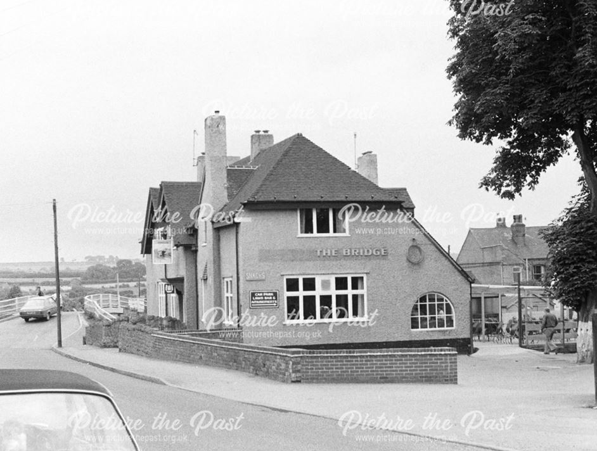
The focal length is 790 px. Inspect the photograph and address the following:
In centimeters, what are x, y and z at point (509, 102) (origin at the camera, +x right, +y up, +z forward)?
(684, 397, 2558)

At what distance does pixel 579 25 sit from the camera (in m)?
24.5

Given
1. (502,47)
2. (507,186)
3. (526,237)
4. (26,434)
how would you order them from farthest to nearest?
(526,237) > (507,186) > (502,47) > (26,434)

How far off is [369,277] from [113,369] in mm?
10166

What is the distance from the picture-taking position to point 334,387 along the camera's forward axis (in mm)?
17973

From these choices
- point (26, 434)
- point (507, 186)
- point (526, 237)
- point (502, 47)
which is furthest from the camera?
point (526, 237)

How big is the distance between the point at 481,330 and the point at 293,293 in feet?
51.2

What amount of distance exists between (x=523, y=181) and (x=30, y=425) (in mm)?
25250

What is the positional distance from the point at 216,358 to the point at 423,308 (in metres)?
10.5

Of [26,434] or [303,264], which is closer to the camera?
[26,434]

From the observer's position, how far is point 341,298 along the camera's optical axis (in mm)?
29333

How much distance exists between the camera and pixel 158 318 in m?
35.6

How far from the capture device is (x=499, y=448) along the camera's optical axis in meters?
10.5

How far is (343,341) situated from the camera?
29.0 metres

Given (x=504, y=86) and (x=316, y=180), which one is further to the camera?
(x=316, y=180)

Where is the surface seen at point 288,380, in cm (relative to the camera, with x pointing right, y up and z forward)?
(-25, -368, 1876)

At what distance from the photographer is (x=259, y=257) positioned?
28607mm

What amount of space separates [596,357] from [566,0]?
14.6 meters

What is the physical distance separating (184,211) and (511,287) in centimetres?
1651

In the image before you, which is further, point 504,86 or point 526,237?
point 526,237

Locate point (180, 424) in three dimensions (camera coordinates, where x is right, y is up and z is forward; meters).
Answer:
(-1.89, -3.20, 12.67)

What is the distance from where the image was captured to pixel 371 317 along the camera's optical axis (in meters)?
29.4

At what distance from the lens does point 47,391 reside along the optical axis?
6250 millimetres
